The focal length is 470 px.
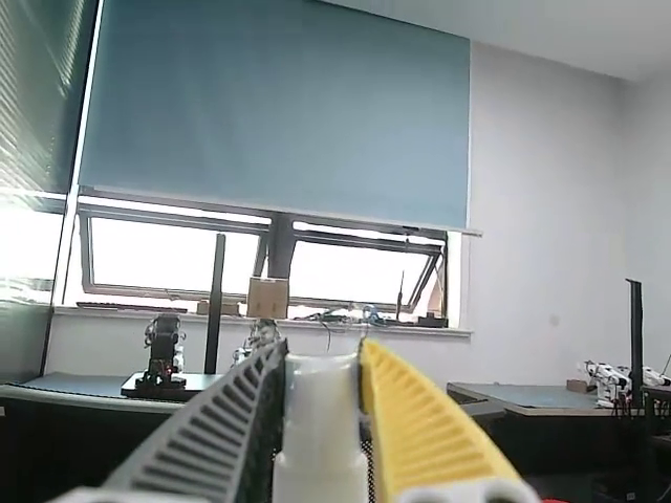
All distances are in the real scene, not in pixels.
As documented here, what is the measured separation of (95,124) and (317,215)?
3.495 feet

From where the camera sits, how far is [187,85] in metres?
2.218

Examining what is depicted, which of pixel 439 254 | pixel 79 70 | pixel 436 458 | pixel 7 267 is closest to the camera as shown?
pixel 436 458

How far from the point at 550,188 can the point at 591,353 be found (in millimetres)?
970

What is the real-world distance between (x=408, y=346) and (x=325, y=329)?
17.56 inches

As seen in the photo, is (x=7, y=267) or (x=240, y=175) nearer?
(x=7, y=267)

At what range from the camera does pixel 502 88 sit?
275.6cm

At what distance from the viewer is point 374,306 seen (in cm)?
253.0

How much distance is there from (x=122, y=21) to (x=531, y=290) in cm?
246.7

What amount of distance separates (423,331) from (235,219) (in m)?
1.100

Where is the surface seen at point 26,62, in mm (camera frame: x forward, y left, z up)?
(1551, 1017, 626)

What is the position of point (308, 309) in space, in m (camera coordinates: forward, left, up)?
(2.404, 0.142, -0.288)

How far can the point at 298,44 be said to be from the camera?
7.875 feet

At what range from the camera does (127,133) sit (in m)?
2.123

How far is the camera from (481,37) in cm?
272.7

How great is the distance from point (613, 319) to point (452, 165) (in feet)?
4.303

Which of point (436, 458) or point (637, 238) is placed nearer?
point (436, 458)

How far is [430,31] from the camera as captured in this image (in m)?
2.642

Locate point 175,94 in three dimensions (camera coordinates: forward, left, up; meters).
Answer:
(2.198, 0.745, 0.733)

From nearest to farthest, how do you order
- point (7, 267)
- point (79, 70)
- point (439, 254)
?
point (7, 267) → point (79, 70) → point (439, 254)

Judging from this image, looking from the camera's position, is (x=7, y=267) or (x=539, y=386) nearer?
(x=7, y=267)

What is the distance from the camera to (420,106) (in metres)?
2.569

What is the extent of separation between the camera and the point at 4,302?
5.039 ft
